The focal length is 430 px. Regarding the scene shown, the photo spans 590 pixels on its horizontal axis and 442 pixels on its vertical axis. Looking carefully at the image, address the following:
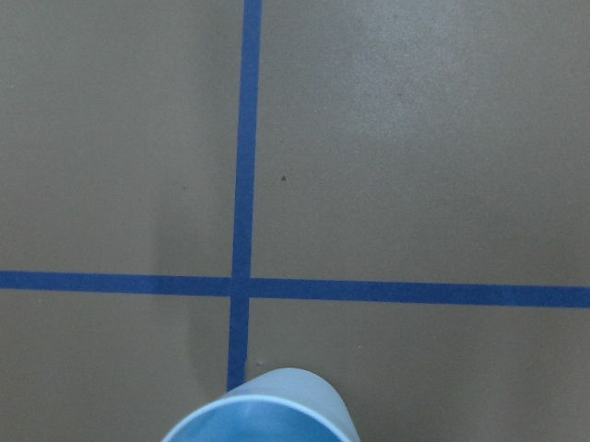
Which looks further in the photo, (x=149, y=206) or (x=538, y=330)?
(x=149, y=206)

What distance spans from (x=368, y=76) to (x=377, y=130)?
2.9 centimetres

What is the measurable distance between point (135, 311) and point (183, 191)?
0.069 m

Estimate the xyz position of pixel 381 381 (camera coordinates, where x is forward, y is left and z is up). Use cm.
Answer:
(20.9, -4.2, -8.0)

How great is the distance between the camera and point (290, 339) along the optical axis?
0.709ft

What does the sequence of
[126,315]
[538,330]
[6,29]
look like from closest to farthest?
1. [538,330]
2. [126,315]
3. [6,29]

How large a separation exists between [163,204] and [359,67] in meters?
0.127

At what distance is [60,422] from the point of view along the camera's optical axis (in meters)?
0.226

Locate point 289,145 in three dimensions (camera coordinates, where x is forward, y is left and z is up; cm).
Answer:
(22.5, 0.3, 3.9)

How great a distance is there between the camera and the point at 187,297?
0.224 m

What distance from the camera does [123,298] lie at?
0.748ft

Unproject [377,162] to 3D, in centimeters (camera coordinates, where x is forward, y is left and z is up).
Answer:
(21.9, -4.2, 2.9)

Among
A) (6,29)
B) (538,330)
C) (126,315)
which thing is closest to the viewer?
(538,330)

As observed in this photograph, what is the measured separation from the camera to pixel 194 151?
0.231m

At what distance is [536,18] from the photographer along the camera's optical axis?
0.216 metres

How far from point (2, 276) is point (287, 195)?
16.6 cm

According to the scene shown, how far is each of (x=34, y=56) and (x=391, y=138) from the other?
8.27 inches

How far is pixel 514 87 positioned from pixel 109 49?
0.220 metres

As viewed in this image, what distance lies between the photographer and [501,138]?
213mm

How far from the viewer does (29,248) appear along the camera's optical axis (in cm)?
23.7

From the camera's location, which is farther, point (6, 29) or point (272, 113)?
point (6, 29)

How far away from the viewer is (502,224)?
20.9cm

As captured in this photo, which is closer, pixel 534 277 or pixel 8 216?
pixel 534 277
